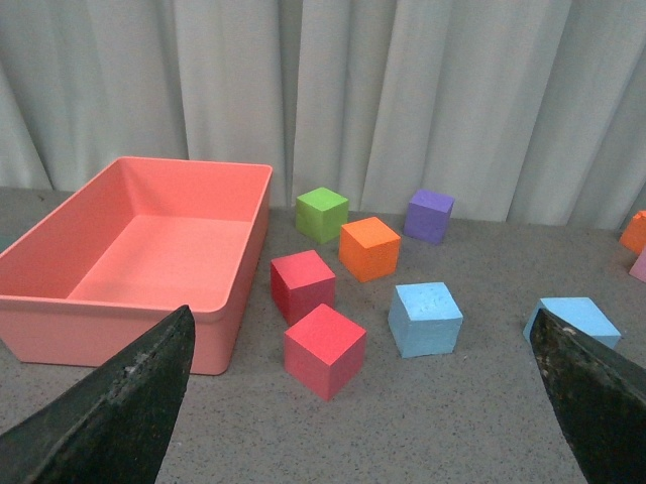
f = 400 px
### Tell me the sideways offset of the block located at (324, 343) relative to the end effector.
Left: 0.8 centimetres.

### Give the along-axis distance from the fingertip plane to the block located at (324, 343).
Around 21.2 centimetres.

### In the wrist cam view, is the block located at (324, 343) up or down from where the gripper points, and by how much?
Down: 20.7 centimetres.

